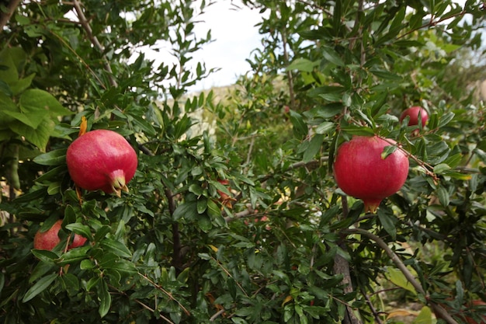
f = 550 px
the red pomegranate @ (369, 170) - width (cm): 8.8
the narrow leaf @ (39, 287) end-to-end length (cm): 4.9
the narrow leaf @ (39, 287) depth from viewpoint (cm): 60.6
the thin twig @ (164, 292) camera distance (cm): 69.1
